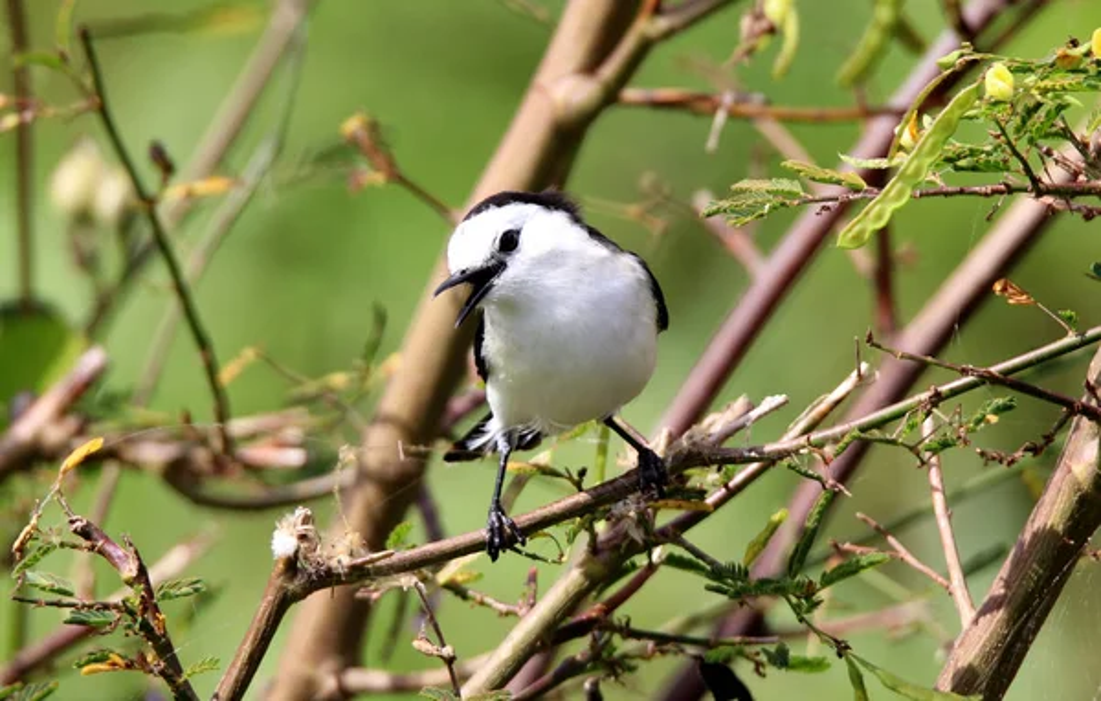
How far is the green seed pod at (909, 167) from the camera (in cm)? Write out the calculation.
Edge pixels: (979, 88), (847, 249)
Real size: about 4.1 cm
Size in the image = sqrt((979 - 847)^2 + (249 - 88)^2) = 208 px
Focal length: about 17700 px
Depth = focal length * real size / size in the image = 17700 * 4.1 / 208 = 348.9 cm
